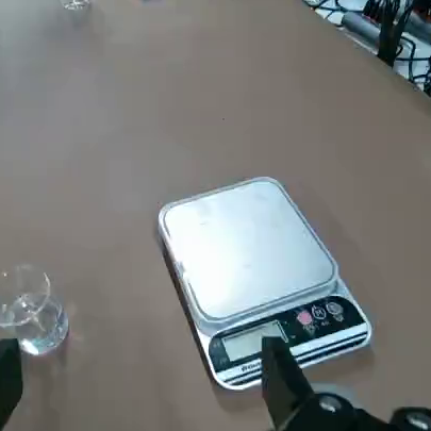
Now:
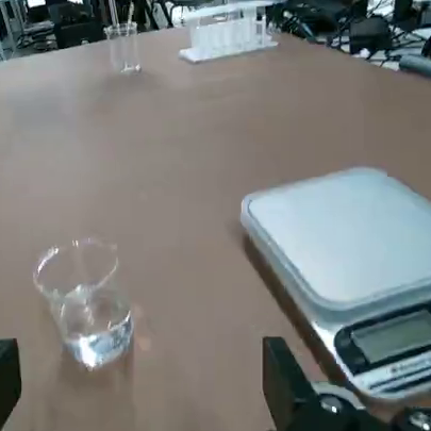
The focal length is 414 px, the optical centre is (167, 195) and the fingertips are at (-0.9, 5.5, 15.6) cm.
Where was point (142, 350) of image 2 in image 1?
[74, 342]
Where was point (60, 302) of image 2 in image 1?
[8, 312]
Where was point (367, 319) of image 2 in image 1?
[235, 327]
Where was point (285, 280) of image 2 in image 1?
[183, 291]
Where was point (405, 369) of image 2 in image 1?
[251, 368]
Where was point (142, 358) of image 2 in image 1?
[74, 350]
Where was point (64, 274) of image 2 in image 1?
[8, 290]
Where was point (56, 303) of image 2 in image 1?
[6, 316]
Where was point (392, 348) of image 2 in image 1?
[248, 350]
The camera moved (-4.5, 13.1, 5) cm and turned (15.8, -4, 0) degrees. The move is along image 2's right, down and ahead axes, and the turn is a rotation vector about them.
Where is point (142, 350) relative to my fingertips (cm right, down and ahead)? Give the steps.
Same point in image 1: (74, 342)
Lens distortion: small
Corrected for the turn = (74, 342) rotated by (-15.8, 4, 0) degrees = (92, 485)
Disparity in y = 485 - 350 = 135 px
Pixels from centre = 485 - 195 = 290 px
Depth = (focal length · move down - pixels from centre · move ahead) / disparity = (414 · 13.1 - 290 · 5) / 135 = (5423.4 - 1450) / 135 = 3973.4 / 135 = 29.4 cm
Right of the camera = (x - centre x) · depth / focal length = (142 - 167) · 29.4 / 414 = -1.8 cm
Down from the camera = (y - centre y) · depth / focal length = (350 - 195) · 29.4 / 414 = 11.0 cm
From the fingertips = (right, down, depth) - fingertips = (-1.8, 11.0, 29.4) - (-0.9, 5.5, 15.6) = (-0.9, 5.5, 13.8) cm
Between the fingers? no
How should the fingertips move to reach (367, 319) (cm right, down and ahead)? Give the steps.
Same point in image 1: (235, 327)
Lens distortion: small
Corrected for the turn = (235, 327) rotated by (-15.8, 4, 0) degrees = (277, 472)
Disparity in y = 472 - 319 = 153 px
Pixels from centre = 472 - 195 = 277 px
Depth = (focal length · move down - pixels from centre · move ahead) / disparity = (414 · 13.1 - 277 · 5) / 153 = (5423.4 - 1385) / 153 = 4038.4 / 153 = 26.4 cm
Right of the camera ≈ 12.9 cm
Down from the camera ≈ 8.0 cm
From the fingertips = (right, down, depth) - fingertips = (12.9, 8.0, 26.4) - (-0.9, 5.5, 15.6) = (13.8, 2.5, 10.8) cm
Between the fingers? no
